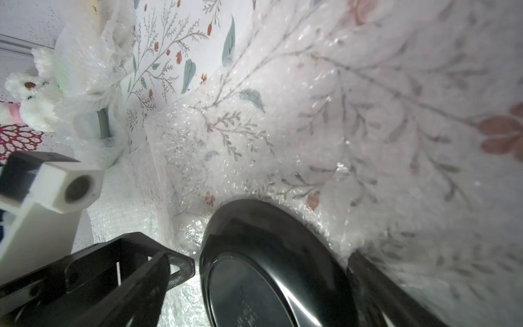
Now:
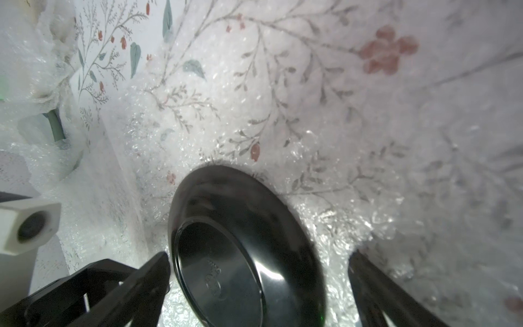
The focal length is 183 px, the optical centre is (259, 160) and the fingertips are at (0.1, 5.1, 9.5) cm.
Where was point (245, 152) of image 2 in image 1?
[299, 198]
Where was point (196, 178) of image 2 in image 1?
[238, 209]
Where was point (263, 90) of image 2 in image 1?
[333, 139]
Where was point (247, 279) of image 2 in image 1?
out of view
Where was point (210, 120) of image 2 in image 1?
[262, 153]
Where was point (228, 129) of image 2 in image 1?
[283, 168]
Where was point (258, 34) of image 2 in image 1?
[337, 79]
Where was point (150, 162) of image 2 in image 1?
[190, 177]
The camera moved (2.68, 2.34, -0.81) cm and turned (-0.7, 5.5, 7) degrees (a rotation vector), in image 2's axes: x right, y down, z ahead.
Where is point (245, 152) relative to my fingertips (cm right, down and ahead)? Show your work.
Same point in image 1: (299, 198)
Lens distortion: small
Without the rotation = (299, 198) rotated by (0.7, -5.5, -7) degrees = (285, 191)
Disparity in x = 285 - 245 = 40 px
Pixels from centre = 285 - 259 = 26 px
Depth = (focal length × move right - pixels from centre × move ahead) / disparity = (183 × 2.68 - 26 × (-0.81)) / 40 = (490.44 - (-21.06)) / 40 = 511.5 / 40 = 12.8 cm
Right of the camera = (x - centre x) × depth / focal length = (245 - 259) × 12.8 / 183 = -1.0 cm
Down from the camera = (y - centre y) × depth / focal length = (152 - 160) × 12.8 / 183 = -0.6 cm
From the fingertips = (right, down, depth) - fingertips = (-1.0, -0.6, 12.8) - (0.1, 5.1, 9.5) = (-1.1, -5.7, 3.3) cm
Between the fingers? no
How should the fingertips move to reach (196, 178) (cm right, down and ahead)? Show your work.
Same point in image 1: (238, 209)
Lens distortion: small
Without the rotation = (238, 209) rotated by (0.7, -5.5, -7) degrees = (226, 211)
Disparity in y = 211 - 178 = 33 px
Pixels from centre = 211 - 160 = 51 px
Depth = (focal length × move down - pixels from centre × move ahead) / disparity = (183 × 2.34 - 51 × (-0.81)) / 33 = (428.22 - (-41.31)) / 33 = 469.53 / 33 = 14.2 cm
Right of the camera = (x - centre x) × depth / focal length = (196 - 259) × 14.2 / 183 = -4.9 cm
Down from the camera = (y - centre y) × depth / focal length = (178 - 160) × 14.2 / 183 = 1.4 cm
From the fingertips = (right, down, depth) - fingertips = (-4.9, 1.4, 14.2) - (0.1, 5.1, 9.5) = (-5.0, -3.7, 4.7) cm
Between the fingers? no
